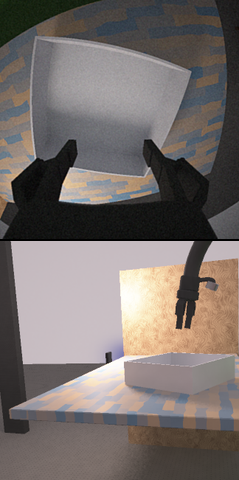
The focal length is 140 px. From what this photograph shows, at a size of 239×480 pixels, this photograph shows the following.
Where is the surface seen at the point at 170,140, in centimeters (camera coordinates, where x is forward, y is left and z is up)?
(39.0, -15.7, -6.3)

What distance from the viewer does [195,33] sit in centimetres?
25.8

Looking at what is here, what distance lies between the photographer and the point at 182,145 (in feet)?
1.330

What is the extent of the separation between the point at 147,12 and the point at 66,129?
0.352m

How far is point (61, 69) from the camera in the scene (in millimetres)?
273

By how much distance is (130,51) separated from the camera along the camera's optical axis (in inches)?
7.86

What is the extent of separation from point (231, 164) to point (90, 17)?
2414 millimetres

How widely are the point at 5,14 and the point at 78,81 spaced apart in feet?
1.946

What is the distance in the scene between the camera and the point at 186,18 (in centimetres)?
24.1

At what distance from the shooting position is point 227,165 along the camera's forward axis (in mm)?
1516

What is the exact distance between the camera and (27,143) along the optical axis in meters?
0.353

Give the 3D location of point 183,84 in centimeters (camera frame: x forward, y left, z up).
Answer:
(23.6, -12.5, 6.7)

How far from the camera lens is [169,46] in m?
0.273

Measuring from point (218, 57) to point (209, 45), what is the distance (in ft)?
0.146

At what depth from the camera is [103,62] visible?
27.6cm

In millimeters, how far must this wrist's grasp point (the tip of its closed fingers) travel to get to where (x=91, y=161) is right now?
209

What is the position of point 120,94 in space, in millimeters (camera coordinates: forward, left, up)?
(312, -4, 59)

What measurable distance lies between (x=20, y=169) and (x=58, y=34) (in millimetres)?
484

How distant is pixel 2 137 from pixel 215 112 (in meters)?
0.712
